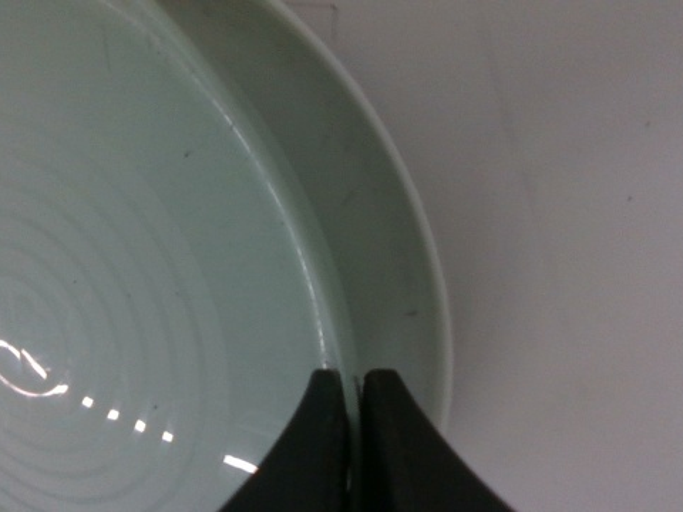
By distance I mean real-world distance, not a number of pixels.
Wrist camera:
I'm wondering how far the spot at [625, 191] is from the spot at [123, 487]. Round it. 5 in
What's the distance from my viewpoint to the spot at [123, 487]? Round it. 6 in
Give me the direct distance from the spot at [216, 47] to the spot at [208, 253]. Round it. 2 in
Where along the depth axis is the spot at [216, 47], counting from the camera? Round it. 6 in
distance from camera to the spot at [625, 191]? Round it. 6 in
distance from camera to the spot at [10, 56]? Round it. 6 in
